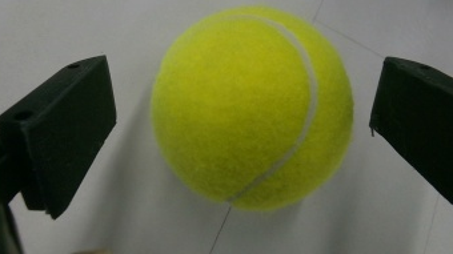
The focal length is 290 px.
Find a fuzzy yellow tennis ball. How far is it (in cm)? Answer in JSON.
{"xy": [252, 108], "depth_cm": 7.0}
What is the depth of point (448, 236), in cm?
13.8
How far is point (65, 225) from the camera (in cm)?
11.3
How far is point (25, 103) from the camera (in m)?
0.066
